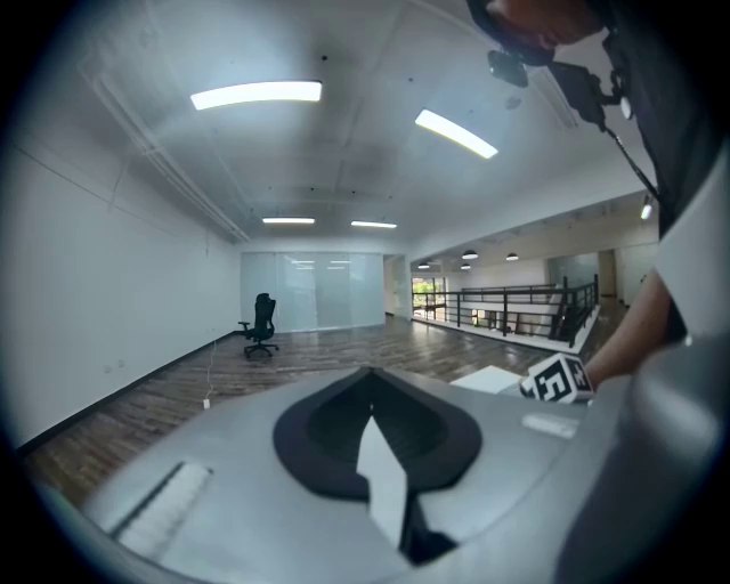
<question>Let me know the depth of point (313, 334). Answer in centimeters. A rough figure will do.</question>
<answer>399 centimeters.</answer>
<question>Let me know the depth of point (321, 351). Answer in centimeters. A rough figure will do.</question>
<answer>287 centimeters.</answer>
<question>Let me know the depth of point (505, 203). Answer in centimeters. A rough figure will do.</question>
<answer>248 centimeters.</answer>
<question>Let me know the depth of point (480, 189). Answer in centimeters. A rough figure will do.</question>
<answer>289 centimeters.</answer>
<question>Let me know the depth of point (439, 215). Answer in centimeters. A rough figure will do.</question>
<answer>414 centimeters.</answer>
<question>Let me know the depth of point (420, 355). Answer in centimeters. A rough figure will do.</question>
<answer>249 centimeters.</answer>
